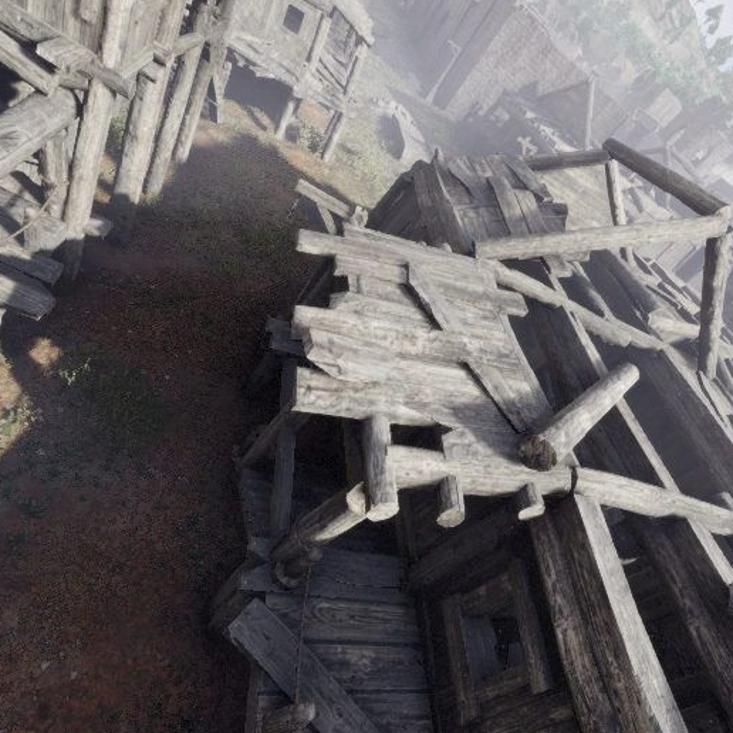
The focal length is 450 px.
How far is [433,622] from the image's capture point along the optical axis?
6609mm

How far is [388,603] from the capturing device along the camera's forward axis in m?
6.75

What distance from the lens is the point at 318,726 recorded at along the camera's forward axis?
537 cm

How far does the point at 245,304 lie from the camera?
1283cm

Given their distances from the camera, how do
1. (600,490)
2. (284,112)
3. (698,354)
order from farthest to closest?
(284,112) → (698,354) → (600,490)

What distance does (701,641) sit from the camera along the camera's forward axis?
5.77 metres

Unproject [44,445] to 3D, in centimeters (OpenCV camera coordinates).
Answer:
(-551, 132, 823)

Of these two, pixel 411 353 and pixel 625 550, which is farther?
pixel 625 550

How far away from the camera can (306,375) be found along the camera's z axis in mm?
5075

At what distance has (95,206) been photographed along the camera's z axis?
12.2 m

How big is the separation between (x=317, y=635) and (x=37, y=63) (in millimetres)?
9216

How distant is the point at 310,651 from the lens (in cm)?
578

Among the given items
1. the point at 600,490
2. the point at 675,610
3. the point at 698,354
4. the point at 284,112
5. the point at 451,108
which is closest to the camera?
the point at 600,490

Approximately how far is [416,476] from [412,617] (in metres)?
3.14

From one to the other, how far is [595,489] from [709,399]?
7.45 m

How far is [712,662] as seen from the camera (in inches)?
221

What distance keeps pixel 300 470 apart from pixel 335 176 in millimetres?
14922

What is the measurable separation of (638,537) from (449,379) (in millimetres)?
4102

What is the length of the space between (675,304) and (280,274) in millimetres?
12210

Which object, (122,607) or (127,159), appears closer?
(122,607)

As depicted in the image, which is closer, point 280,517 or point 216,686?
point 280,517

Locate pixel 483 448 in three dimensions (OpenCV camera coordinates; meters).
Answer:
(1.37, 0.93, 5.25)

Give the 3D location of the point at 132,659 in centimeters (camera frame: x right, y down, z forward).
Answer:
(-338, 425, 708)
